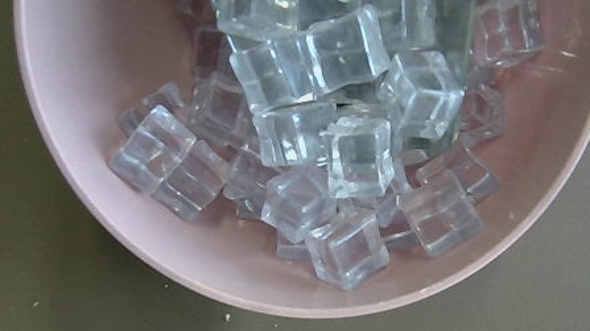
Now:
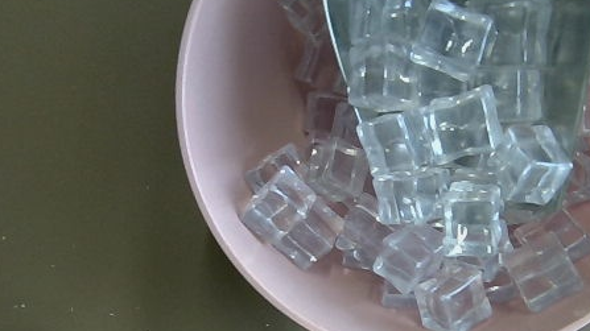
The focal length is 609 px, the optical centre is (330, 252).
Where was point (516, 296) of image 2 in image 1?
[417, 241]
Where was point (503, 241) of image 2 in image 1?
[399, 182]
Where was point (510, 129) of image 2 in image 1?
[397, 56]
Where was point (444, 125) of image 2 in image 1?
[326, 53]
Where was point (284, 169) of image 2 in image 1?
[156, 109]
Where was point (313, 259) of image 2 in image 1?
[199, 209]
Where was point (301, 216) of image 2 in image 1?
[175, 161]
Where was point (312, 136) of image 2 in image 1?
[197, 74]
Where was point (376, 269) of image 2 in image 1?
[265, 218]
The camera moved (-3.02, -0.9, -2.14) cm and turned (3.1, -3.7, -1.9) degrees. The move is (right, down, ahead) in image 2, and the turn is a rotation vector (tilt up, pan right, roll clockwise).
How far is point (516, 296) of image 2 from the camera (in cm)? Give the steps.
In image 1: (417, 241)
Lens distortion: small
Without the rotation = (417, 241) rotated by (-3.1, 3.7, 1.9) degrees = (457, 278)
Shift in x = 457 - 516 = -59 px
Pixels from centre = 457 - 330 = 127 px
Depth = (focal length * move right - pixels from centre * move ahead) / shift = (609 * (-3.02) - 127 * (-2.14)) / (-59) = (-1839.18 - (-271.78)) / (-59) = -1567.4 / (-59) = 26.6 cm
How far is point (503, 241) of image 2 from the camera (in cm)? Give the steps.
In image 1: (399, 182)
Lens distortion: small
Without the rotation = (399, 182) rotated by (-3.1, 3.7, 1.9) degrees = (441, 218)
Shift in x = 441 - 503 = -62 px
Pixels from centre = 441 - 330 = 111 px
Depth = (focal length * move right - pixels from centre * move ahead) / shift = (609 * (-3.02) - 111 * (-2.14)) / (-62) = (-1839.18 - (-237.54)) / (-62) = -1601.64 / (-62) = 25.8 cm
